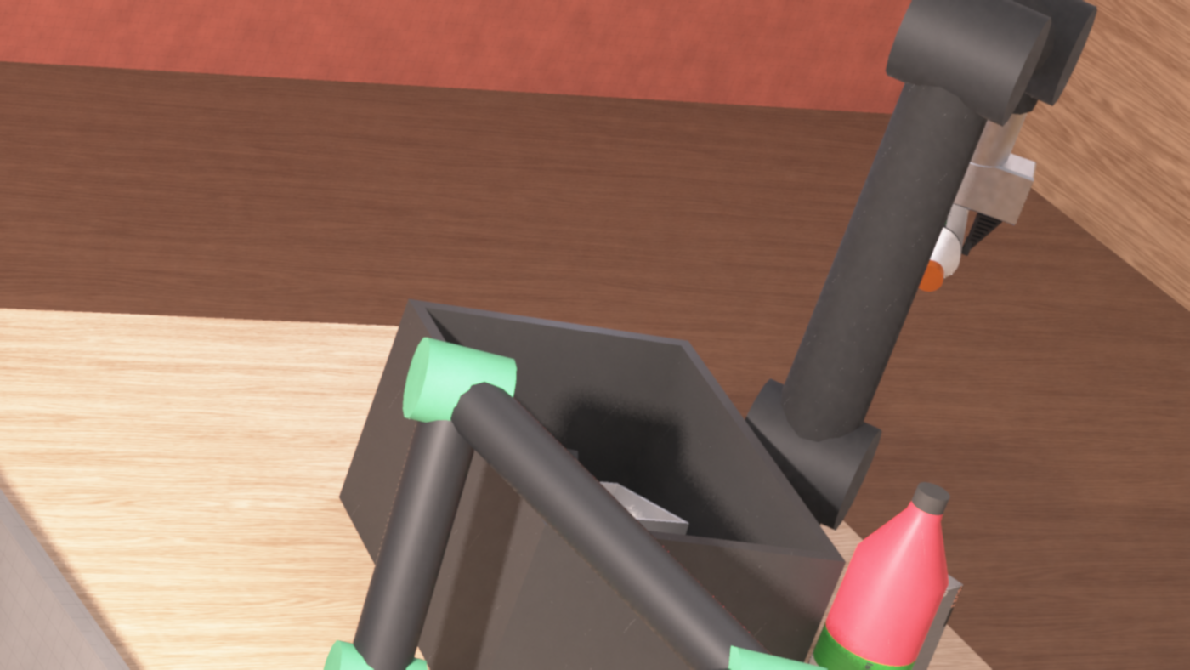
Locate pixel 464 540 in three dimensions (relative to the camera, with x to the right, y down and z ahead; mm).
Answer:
(-116, 183, 3398)

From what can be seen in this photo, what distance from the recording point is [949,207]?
11.593 ft

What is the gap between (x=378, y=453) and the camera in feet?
11.79

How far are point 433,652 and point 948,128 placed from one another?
2.188ft

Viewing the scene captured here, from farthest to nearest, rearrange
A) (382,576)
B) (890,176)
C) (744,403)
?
(744,403) → (890,176) → (382,576)

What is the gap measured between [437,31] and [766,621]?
314.6 centimetres

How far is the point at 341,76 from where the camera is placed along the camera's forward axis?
6349 millimetres

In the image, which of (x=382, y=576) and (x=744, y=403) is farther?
(x=744, y=403)

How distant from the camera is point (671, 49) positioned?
6742 millimetres

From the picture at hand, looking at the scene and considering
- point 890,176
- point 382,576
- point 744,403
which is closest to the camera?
point 382,576

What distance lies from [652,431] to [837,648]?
414mm

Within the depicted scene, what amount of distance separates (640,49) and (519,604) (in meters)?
3.49

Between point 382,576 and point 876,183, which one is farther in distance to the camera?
point 876,183

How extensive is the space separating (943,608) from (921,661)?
5.9cm

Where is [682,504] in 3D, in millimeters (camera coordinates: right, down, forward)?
(83, 162, 3652)

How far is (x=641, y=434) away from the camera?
3734mm

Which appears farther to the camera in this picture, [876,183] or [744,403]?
[744,403]

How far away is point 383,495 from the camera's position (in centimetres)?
357.0

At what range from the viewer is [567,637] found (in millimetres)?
3326

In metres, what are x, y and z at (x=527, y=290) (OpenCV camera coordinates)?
(-0.103, -0.068, 5.838)

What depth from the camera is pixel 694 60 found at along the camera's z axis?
6.79 meters

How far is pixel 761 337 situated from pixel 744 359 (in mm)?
107

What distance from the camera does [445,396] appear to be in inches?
121.81
